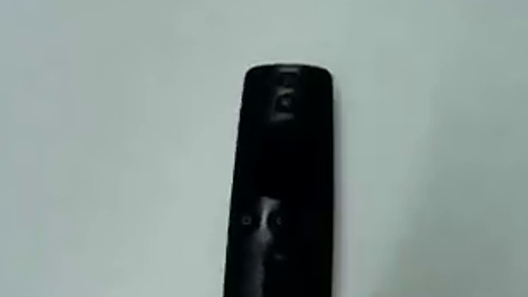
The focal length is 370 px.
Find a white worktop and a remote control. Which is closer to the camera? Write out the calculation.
White worktop: pixel (54, 87), depth ≈ 16.5 cm
Remote control: pixel (276, 259), depth ≈ 11.6 cm
Depths: 11.6 < 16.5
Answer: remote control
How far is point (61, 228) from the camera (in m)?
0.141
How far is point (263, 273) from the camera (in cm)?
11.5
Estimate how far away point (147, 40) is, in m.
0.170
